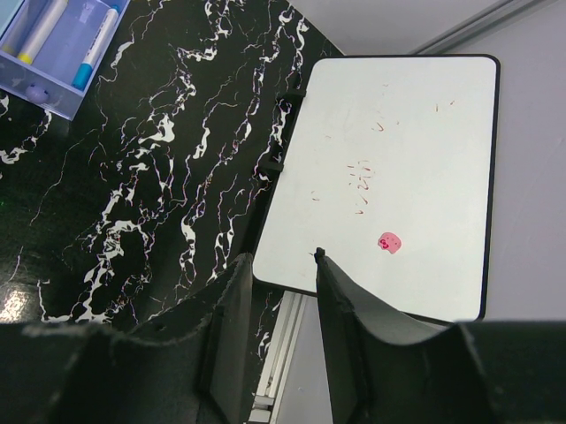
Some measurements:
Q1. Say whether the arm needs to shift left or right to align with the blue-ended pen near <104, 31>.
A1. left

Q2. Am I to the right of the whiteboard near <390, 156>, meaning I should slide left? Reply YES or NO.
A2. NO

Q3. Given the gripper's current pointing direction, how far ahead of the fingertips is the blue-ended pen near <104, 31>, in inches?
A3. Still 14.4 inches.

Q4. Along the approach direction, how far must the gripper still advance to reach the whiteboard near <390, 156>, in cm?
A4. 30.7 centimetres ahead.

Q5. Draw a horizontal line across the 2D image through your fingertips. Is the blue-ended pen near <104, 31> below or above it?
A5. The blue-ended pen near <104, 31> appears above the fingertips in the 2D image.

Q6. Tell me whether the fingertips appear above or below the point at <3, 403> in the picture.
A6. In the picture, the fingertips are above the point at <3, 403>.

